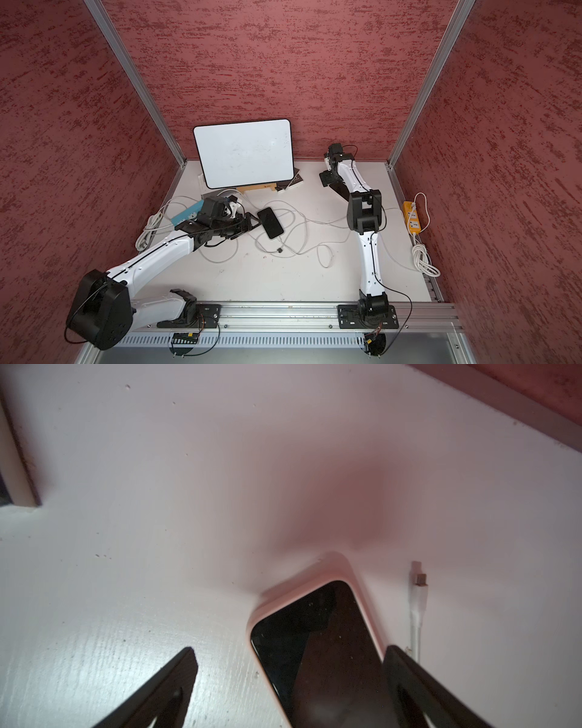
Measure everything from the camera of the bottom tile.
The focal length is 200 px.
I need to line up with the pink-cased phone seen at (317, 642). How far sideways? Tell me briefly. Around 20 mm right.
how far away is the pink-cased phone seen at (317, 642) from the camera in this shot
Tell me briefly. 136 mm.
